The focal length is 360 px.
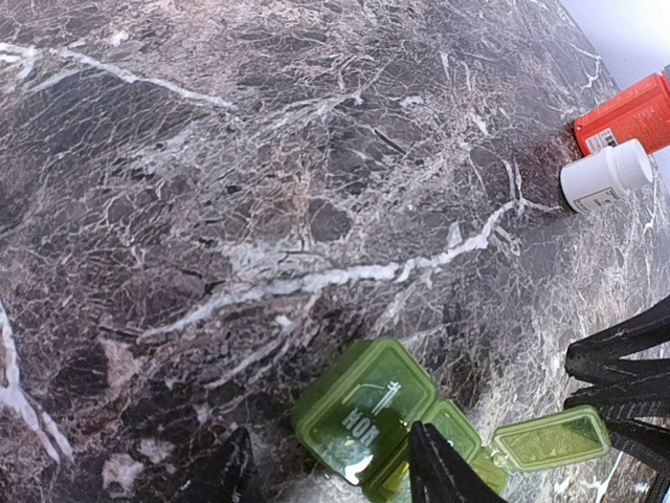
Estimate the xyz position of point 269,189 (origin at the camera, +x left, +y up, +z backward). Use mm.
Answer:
(20, 22, -123)

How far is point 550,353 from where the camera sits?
0.161 metres

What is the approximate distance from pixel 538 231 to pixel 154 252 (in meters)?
0.187

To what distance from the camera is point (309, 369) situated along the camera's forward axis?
0.114 m

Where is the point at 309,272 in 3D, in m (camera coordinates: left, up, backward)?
(0.006, -0.007, -0.122)

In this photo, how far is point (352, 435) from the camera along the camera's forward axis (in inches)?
3.51

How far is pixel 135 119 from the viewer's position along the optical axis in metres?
0.110

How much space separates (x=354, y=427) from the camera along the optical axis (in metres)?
0.090

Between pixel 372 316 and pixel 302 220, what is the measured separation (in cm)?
4.2

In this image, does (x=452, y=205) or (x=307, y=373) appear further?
(x=452, y=205)

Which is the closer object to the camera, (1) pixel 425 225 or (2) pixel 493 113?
(1) pixel 425 225

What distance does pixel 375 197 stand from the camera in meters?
0.139

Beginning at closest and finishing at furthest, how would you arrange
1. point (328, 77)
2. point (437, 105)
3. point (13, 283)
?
point (13, 283) → point (328, 77) → point (437, 105)

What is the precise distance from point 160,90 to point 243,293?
82 millimetres

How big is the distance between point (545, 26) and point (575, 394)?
0.368m

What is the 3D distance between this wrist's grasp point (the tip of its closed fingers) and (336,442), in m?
0.006

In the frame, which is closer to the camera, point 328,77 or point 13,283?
point 13,283

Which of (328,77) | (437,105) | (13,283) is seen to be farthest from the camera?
(437,105)

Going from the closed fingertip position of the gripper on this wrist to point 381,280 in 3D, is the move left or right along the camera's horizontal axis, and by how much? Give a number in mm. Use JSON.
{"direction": "right", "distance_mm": 18}

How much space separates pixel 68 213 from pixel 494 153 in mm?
197

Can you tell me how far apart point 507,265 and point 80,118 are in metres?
0.193

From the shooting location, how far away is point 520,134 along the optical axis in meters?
0.192

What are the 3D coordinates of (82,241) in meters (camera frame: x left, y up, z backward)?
(0.077, 0.004, -0.096)

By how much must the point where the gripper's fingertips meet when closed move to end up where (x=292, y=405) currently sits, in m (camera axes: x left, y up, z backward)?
(0.013, 0.005, -0.017)

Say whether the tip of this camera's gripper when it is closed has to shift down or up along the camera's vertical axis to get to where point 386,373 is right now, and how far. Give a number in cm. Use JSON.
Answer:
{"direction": "up", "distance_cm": 2.0}

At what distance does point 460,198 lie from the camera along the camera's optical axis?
0.513 feet

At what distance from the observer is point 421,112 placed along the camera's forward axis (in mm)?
161
